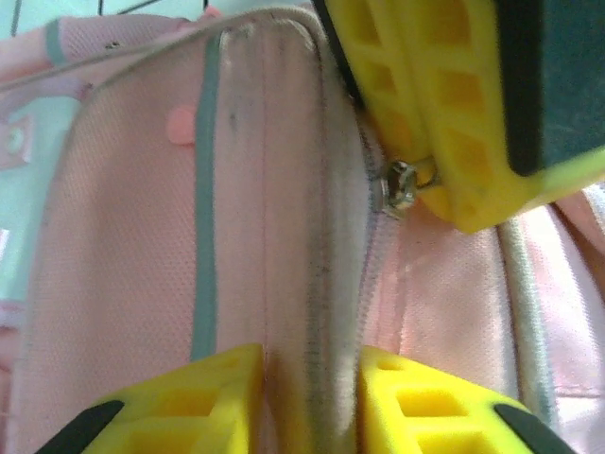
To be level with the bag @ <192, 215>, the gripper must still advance 1.3 inches.
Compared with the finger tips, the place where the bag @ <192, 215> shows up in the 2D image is higher.
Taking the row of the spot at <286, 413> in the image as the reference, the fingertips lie above it.
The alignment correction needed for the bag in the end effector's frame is 1.3 inches left and 1.0 inches up.
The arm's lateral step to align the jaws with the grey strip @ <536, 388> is 2.0 inches right.
